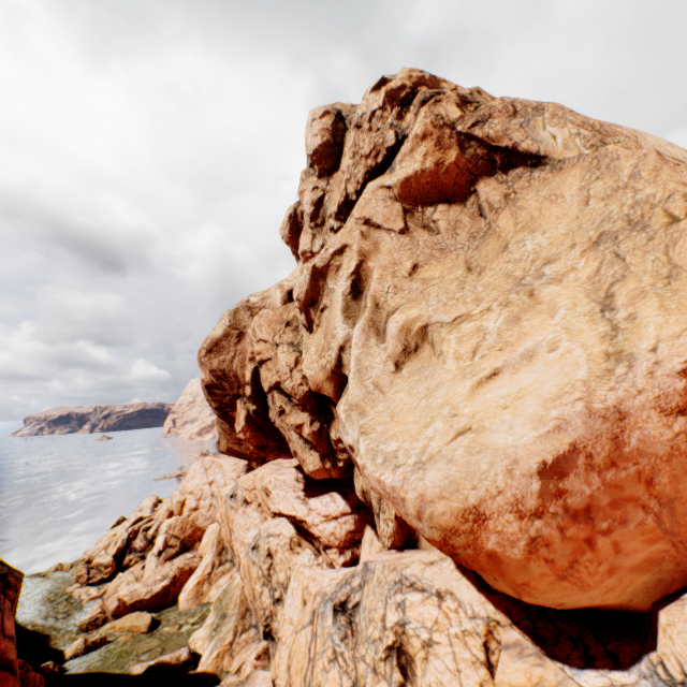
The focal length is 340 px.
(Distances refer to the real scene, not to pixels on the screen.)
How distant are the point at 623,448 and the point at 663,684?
13.5 ft

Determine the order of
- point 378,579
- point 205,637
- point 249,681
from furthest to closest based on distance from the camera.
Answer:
point 205,637 → point 249,681 → point 378,579

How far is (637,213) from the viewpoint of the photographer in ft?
31.7

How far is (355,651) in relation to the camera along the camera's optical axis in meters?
8.38

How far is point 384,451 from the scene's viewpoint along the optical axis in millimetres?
7234

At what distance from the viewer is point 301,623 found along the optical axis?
39.2ft

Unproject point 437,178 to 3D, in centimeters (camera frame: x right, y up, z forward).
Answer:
(386, 678, 1412)

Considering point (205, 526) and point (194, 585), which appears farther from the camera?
point (205, 526)

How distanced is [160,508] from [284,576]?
28.7 meters

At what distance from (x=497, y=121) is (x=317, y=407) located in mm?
14786

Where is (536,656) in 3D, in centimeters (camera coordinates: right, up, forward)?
(382, -621, 682)

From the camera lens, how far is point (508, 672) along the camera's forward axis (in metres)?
6.92

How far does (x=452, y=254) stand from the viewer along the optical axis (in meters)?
12.5

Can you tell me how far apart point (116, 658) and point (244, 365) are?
20628 millimetres

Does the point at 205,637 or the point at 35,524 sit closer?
the point at 205,637

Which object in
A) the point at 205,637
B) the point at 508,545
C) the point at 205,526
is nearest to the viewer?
the point at 508,545

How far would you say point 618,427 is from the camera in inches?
244

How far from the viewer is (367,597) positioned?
371 inches

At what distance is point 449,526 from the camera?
5.94 m

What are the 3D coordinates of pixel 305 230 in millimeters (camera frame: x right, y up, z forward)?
(-2167, 6439, 19531)

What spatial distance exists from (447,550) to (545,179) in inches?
557

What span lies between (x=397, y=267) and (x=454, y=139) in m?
6.90

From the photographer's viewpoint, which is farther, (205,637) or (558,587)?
(205,637)
